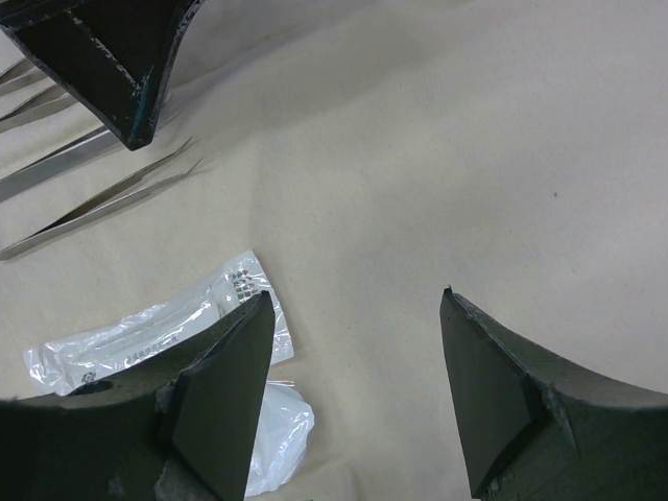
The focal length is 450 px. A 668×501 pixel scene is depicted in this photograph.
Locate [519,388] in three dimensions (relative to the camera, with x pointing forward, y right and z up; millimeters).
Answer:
(75, 32, -24)

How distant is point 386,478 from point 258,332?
0.448ft

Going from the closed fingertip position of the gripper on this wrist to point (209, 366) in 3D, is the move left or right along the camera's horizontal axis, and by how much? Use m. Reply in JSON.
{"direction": "left", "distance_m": 0.032}

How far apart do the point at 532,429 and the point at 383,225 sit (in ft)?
0.58

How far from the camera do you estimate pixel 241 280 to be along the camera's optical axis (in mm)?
237

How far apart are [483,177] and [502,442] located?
0.605 feet

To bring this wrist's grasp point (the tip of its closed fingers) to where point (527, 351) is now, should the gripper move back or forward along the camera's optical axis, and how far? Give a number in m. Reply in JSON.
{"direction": "back", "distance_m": 0.057}

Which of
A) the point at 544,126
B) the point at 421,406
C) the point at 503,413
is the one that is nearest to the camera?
the point at 503,413

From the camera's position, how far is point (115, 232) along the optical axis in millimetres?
246

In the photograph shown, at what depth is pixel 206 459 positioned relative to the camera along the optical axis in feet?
0.28

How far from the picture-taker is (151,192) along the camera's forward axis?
24.9cm

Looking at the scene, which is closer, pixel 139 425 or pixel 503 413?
pixel 139 425

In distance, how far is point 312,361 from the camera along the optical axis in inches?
9.07

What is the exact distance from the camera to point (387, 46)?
0.851 feet

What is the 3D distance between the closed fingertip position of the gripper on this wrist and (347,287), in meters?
0.09

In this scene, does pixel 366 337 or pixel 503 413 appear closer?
pixel 503 413

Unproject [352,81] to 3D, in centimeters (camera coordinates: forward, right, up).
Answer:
(25.6, 1.1, 9.6)

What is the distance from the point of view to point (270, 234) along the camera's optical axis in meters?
0.24

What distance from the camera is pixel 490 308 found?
0.23 m

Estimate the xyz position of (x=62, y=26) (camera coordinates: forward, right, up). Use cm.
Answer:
(17.5, -10.2, 8.4)

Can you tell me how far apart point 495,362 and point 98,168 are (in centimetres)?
23.9

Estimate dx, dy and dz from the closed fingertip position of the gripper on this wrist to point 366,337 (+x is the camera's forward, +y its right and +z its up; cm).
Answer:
(8.2, 1.0, -2.7)

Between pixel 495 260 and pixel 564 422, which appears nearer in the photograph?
pixel 564 422

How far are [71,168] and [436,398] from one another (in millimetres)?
230

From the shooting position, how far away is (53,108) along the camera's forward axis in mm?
256

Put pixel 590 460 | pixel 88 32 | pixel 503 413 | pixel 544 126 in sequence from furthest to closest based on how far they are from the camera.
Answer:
1. pixel 544 126
2. pixel 88 32
3. pixel 503 413
4. pixel 590 460

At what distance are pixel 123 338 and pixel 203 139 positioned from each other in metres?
0.11
